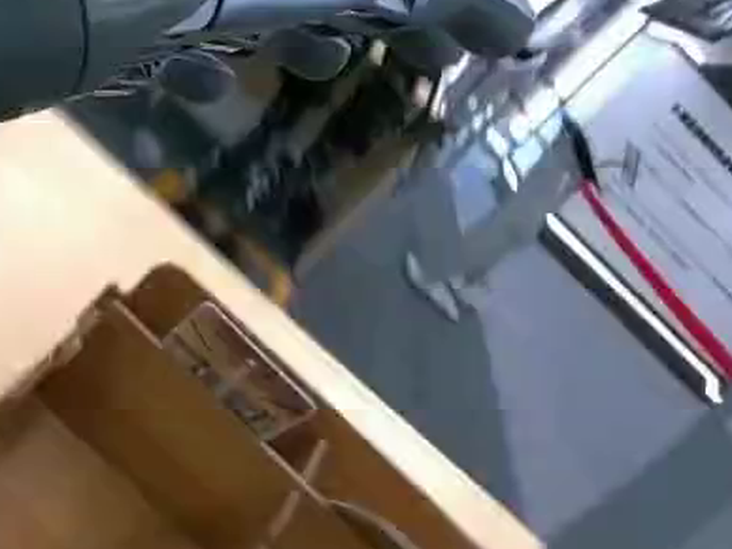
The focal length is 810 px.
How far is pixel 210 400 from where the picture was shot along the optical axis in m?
0.292

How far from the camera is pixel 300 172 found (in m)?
2.160

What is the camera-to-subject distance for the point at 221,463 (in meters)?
0.300

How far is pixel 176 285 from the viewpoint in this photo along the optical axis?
306mm

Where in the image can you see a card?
[231, 361]

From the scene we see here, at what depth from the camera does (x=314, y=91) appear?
2.077 metres

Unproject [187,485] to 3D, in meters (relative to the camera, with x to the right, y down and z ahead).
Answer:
(-0.067, 0.079, 0.305)

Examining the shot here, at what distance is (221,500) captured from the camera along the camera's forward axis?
0.305m

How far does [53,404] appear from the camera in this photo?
11.87 inches

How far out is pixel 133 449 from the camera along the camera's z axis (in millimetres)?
304

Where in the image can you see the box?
(161,502)
